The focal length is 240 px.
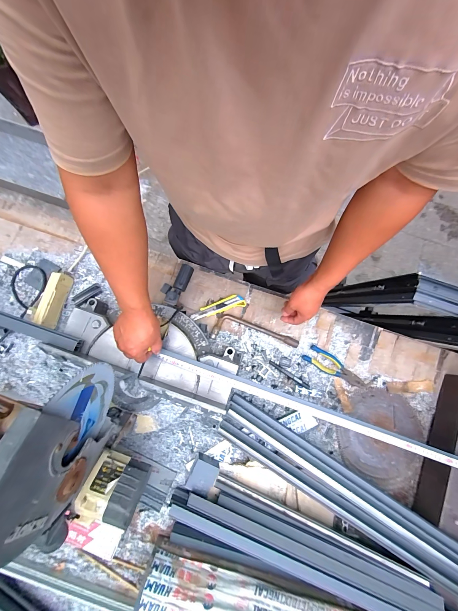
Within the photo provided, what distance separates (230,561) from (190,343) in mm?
547

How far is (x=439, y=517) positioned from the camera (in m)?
0.59

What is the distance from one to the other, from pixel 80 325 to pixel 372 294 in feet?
2.79

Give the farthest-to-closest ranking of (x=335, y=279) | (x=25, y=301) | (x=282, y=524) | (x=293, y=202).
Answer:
(x=25, y=301), (x=282, y=524), (x=335, y=279), (x=293, y=202)

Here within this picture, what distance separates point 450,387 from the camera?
2.211 feet

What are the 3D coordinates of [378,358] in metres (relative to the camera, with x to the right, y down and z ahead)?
(0.450, 0.159, 0.735)

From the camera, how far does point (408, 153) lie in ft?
0.82

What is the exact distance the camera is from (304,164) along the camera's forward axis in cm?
26.4

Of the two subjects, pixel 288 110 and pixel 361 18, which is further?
pixel 288 110

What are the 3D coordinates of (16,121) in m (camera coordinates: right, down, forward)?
(-1.249, -1.079, 1.434)

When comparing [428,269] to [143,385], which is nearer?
[143,385]

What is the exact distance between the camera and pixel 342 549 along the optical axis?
0.60 meters

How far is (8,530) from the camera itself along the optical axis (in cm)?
28.8

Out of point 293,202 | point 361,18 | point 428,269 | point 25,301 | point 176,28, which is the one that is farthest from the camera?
point 428,269

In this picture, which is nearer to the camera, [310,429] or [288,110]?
[288,110]

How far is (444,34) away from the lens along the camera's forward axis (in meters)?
0.16

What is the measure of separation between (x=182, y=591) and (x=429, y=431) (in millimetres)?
736

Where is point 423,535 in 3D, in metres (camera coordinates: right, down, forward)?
(0.465, 0.549, 0.585)

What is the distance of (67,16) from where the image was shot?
0.17 metres

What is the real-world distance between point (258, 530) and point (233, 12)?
90.3 centimetres

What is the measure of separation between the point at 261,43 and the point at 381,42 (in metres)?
0.08

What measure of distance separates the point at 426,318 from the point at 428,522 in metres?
0.50

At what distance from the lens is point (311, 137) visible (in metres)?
0.23
